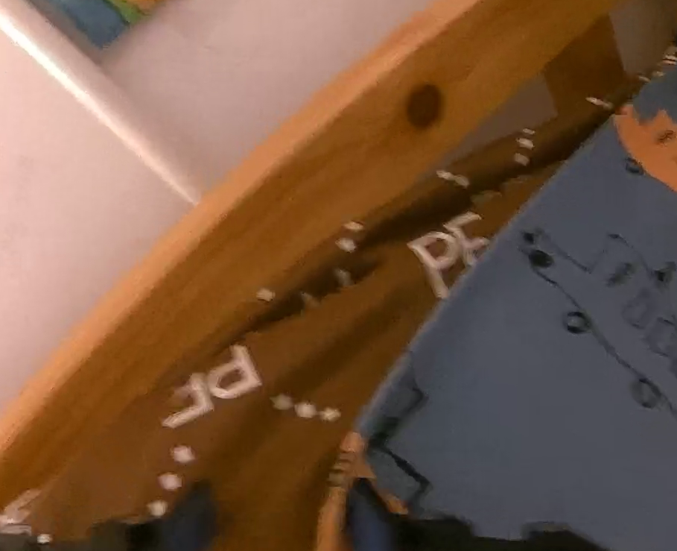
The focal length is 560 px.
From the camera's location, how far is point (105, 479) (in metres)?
0.156

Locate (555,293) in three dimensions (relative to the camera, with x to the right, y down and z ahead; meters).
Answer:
(0.075, 0.004, 0.179)

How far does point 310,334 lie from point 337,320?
0.033ft

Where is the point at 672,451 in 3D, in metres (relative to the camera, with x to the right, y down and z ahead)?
(0.116, 0.054, 0.156)

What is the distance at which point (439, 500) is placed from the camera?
0.150 metres

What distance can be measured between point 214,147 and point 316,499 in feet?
0.569

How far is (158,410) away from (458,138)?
0.547 ft

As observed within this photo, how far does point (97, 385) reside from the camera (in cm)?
20.4

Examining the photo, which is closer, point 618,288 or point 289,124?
point 618,288

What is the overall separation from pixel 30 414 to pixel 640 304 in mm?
244

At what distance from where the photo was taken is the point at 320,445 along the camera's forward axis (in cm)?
16.4

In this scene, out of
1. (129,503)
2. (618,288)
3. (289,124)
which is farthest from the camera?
(289,124)

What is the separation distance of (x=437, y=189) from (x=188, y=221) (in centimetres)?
10.4

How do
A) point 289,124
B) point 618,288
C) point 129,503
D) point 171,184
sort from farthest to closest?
point 171,184 → point 289,124 → point 618,288 → point 129,503

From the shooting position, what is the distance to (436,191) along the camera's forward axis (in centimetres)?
23.3

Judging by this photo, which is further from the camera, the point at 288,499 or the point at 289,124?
the point at 289,124

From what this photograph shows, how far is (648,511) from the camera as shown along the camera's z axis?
14.2cm

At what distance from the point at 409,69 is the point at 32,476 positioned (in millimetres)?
235

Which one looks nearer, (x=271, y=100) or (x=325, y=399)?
(x=325, y=399)

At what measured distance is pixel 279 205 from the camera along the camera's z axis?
212mm

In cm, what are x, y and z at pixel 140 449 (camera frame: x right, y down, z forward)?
(-6.3, 5.5, 16.1)

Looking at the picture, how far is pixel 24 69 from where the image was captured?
20.0 cm

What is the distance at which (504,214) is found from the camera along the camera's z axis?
21.4cm
